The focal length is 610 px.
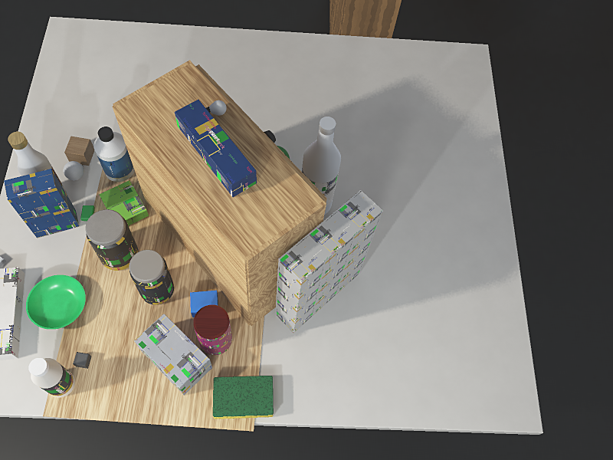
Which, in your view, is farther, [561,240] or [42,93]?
[561,240]

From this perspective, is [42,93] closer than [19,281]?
No

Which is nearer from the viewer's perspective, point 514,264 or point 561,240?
point 514,264

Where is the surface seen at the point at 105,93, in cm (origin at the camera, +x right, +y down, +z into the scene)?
(-48.9, -33.0, 149.0)

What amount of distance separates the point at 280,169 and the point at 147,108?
0.260 meters

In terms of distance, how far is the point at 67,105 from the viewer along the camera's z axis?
146.9 cm

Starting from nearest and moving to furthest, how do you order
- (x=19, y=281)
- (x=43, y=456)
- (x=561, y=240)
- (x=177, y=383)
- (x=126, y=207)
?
1. (x=177, y=383)
2. (x=19, y=281)
3. (x=126, y=207)
4. (x=43, y=456)
5. (x=561, y=240)

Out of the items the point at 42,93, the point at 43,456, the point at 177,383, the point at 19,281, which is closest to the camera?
the point at 177,383

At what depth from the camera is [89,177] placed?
138.6 cm

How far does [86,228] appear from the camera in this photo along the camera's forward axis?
1.181 m

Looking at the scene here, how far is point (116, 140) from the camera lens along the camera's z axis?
4.233 feet

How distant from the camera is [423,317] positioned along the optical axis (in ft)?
4.235

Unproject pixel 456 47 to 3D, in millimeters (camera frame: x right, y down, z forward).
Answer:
(398, -483, 1629)

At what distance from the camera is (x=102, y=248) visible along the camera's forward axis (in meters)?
1.185

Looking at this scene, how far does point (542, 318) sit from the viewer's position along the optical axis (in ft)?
7.236

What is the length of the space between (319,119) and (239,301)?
53.7 centimetres

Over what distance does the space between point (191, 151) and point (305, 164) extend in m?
0.267

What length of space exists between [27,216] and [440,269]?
34.14 inches

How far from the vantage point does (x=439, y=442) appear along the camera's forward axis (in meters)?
1.993

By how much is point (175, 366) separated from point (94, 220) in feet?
1.060

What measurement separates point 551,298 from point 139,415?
1.623m

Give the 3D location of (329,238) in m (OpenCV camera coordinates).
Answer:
(0.038, 0.015, 1.033)

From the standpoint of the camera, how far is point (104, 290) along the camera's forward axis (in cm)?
126.9
